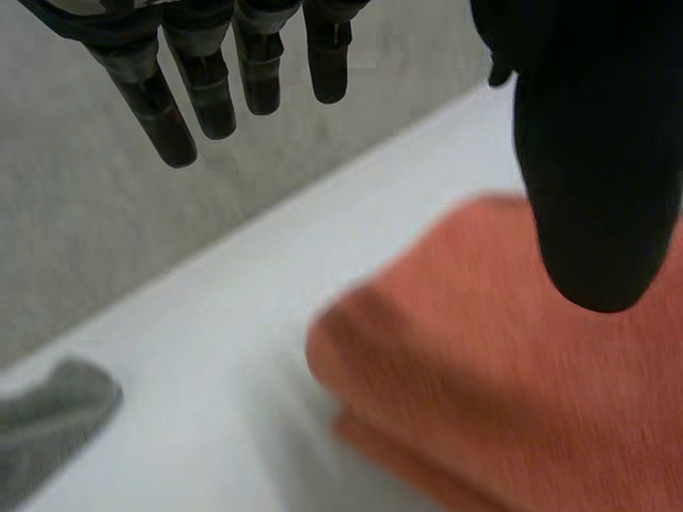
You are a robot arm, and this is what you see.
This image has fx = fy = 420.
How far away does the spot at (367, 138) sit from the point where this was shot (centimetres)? 76.9 cm
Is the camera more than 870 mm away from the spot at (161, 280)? No
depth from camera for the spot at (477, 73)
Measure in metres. 0.851 m
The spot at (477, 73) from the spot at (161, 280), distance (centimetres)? 72.1 cm
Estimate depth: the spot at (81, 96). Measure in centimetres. 55.3 cm
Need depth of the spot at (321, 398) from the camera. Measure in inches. 10.8 in
